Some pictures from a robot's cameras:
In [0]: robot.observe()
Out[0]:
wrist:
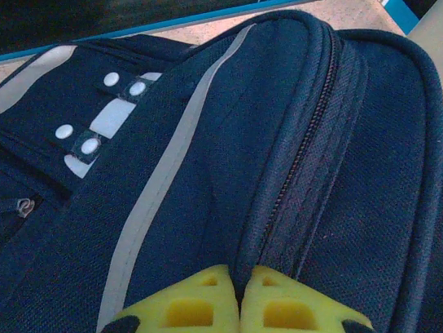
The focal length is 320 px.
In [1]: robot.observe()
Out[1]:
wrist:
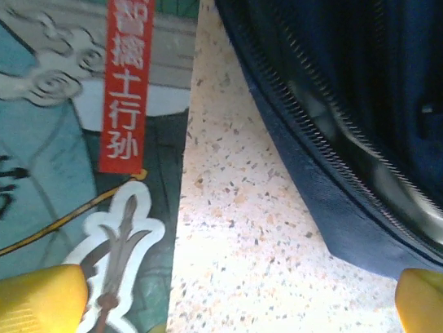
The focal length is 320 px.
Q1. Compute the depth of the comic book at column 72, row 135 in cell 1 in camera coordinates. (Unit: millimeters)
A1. approximately 98mm

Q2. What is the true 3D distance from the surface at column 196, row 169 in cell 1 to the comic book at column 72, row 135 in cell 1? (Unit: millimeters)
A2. approximately 44mm

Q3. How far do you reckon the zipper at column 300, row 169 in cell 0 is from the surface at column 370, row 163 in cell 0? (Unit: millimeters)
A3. approximately 27mm

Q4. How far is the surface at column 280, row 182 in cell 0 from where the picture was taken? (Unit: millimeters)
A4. approximately 81mm

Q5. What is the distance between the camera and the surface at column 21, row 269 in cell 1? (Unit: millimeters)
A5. approximately 103mm

